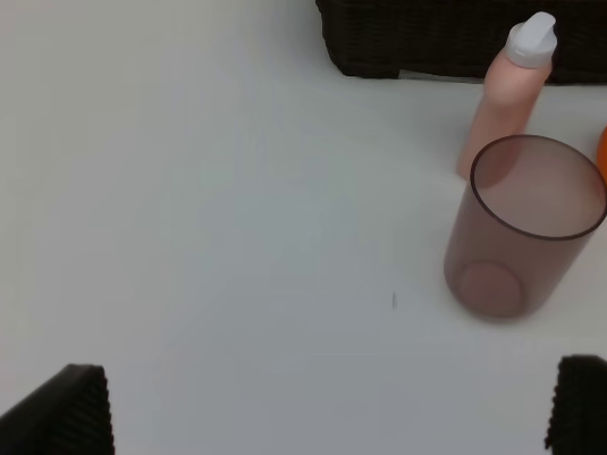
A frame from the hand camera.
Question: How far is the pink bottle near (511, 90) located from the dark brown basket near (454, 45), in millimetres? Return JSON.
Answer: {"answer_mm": 98}

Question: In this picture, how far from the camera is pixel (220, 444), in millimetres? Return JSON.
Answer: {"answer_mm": 364}

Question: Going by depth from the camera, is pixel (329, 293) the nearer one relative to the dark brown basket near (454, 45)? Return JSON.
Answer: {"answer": true}

